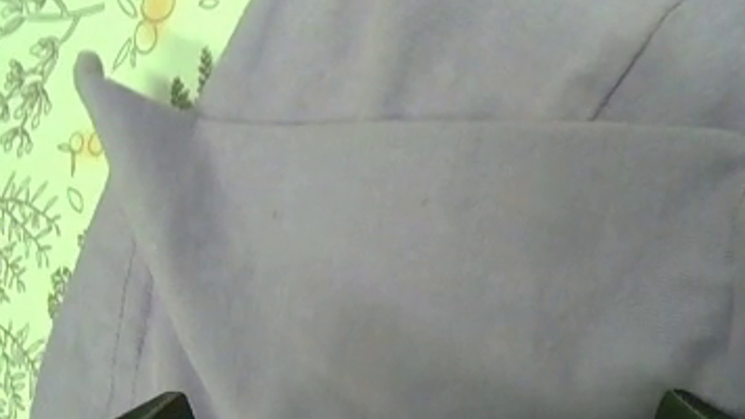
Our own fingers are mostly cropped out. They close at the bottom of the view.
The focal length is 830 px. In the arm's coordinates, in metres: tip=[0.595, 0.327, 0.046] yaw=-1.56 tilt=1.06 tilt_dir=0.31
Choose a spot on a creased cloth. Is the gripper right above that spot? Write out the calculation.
Creased cloth: pixel (453, 271)
Going straight down, the gripper lands at: (461, 407)
Error right in the picture ≈ -0.003 m
Error up in the picture ≈ 0.027 m
Picture right, in the arm's axes = (cos(yaw), sin(yaw)) = (cos(-1.56), sin(-1.56)) = (0.011, -1.000)
Picture up, in the arm's axes = (-sin(yaw), cos(yaw)) = (1.000, 0.011)
Move = error right × picture right + error up × picture up = -0.003 × (0.011, -1.000) + 0.027 × (1.000, 0.011) = (0.027, 0.003) m
New position = tip + move = (0.595, 0.327) + (0.027, 0.003) = (0.622, 0.330) m
Distance to move = √(0.027² + 0.003²) = 0.027 m
Lined up (within 0.02 m)? 0.027 ≥ 0.02, so no
